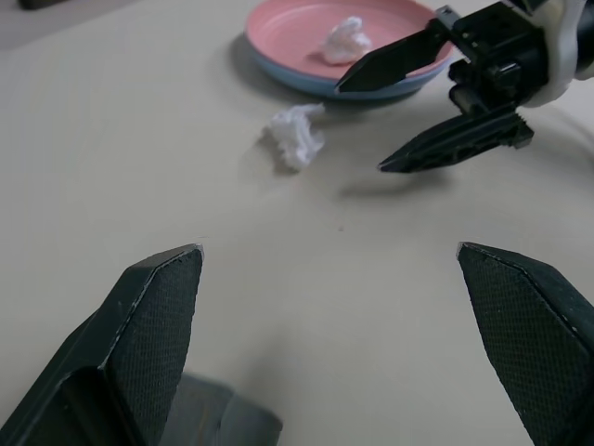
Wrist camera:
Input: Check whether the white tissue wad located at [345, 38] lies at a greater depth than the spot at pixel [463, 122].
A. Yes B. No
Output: A
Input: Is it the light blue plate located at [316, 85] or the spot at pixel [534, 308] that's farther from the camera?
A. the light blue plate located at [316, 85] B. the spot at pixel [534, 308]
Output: A
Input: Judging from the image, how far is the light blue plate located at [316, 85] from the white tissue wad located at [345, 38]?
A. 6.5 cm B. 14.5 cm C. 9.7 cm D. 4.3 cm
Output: A
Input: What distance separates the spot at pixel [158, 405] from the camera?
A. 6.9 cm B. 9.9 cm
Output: A
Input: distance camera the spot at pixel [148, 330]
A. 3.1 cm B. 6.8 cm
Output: B
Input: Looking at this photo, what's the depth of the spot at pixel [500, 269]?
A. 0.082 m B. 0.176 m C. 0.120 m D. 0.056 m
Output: A
